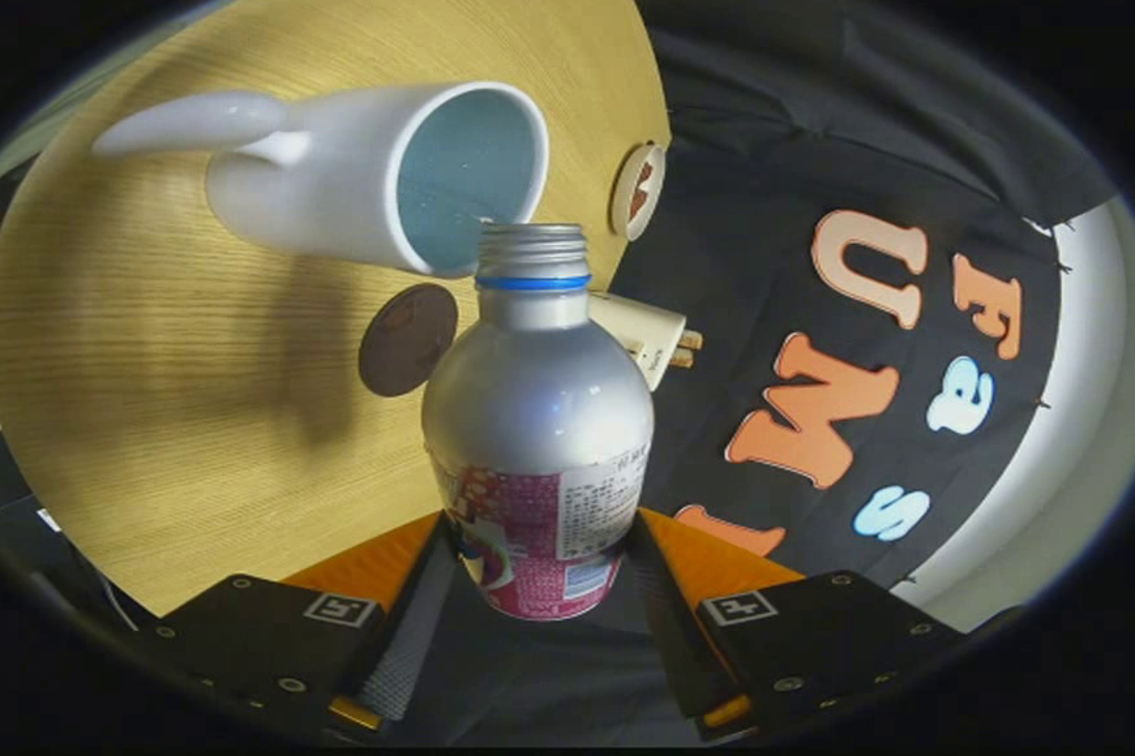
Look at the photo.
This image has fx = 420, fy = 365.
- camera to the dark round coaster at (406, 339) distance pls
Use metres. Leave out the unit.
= 0.275
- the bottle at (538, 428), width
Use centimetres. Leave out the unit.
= 6.4
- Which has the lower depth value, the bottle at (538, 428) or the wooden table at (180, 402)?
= bottle
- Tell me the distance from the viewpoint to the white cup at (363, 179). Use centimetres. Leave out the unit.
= 8.8
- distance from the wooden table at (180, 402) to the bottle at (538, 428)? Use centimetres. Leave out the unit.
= 15.6
